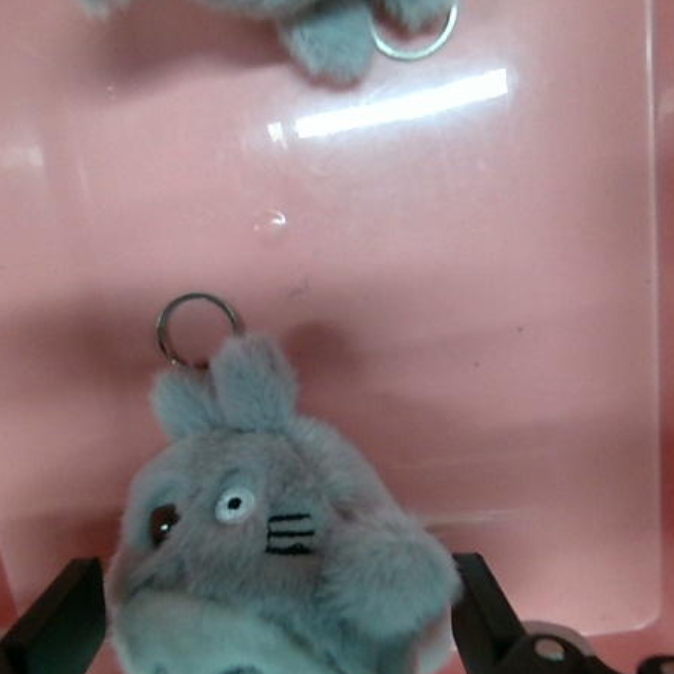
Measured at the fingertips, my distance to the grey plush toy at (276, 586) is 4.0 cm.
